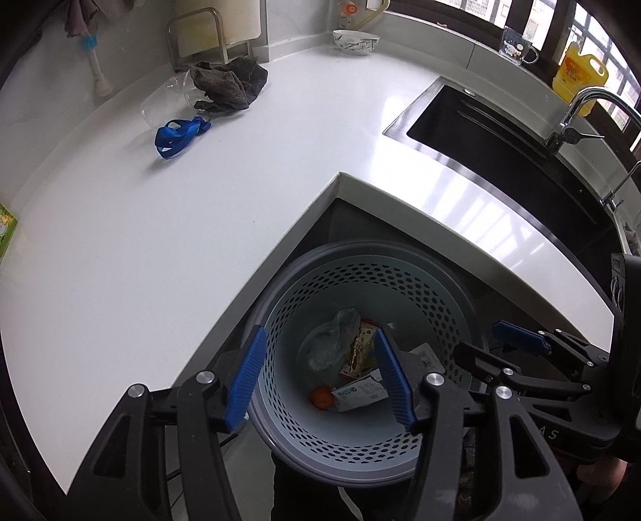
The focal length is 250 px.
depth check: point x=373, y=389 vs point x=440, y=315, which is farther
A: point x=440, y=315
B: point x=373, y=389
B
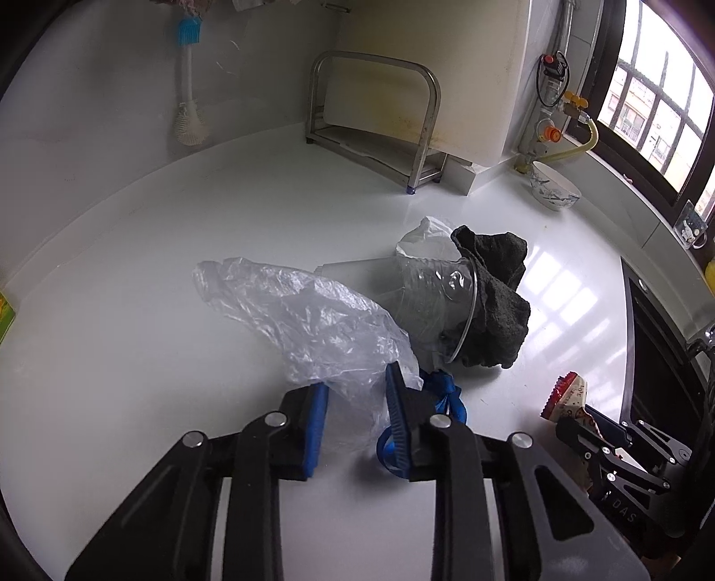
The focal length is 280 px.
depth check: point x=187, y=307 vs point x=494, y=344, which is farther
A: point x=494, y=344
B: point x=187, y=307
B
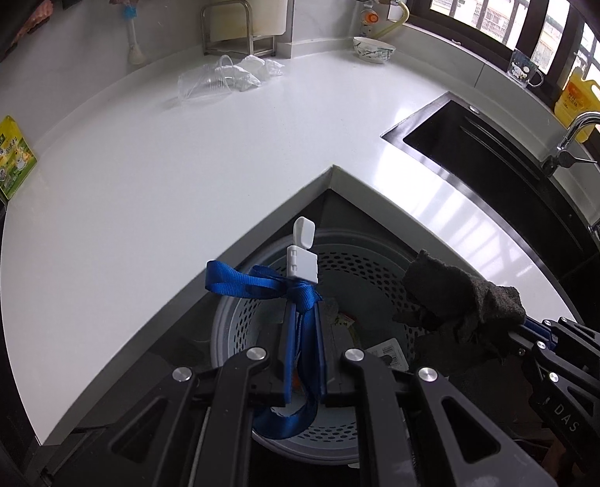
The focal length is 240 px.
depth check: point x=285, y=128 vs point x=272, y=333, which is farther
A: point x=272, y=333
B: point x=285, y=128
B
